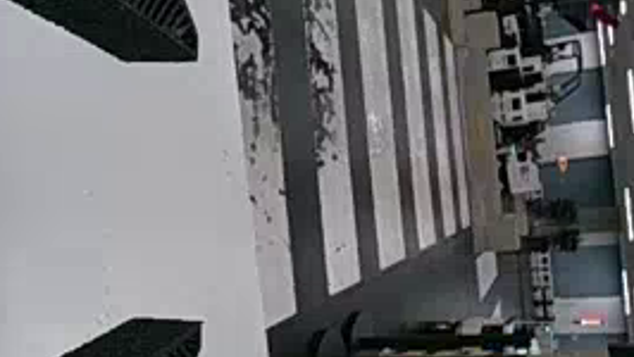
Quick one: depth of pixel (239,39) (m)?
It's roughly 2.00 metres from the lens.
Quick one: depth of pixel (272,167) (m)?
It's roughly 2.14 metres from the lens.
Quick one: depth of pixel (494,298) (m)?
It's roughly 7.55 metres from the lens.
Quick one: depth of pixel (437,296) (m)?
It's roughly 4.38 metres from the lens.
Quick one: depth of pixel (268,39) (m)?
It's roughly 2.20 metres from the lens.
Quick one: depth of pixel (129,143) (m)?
It's roughly 0.45 metres from the lens.
